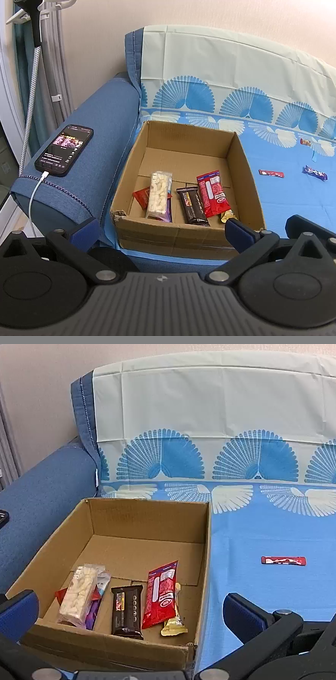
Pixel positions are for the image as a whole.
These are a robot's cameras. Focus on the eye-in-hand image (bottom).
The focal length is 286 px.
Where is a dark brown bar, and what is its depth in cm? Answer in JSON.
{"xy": [127, 610], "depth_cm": 45.2}
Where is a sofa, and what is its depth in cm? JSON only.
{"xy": [43, 499], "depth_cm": 63.2}
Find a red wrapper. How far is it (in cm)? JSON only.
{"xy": [161, 598], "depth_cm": 44.9}
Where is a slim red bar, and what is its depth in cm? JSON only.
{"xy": [283, 561], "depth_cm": 55.4}
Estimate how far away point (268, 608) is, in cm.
46.0
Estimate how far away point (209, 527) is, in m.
0.48
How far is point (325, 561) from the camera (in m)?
0.52
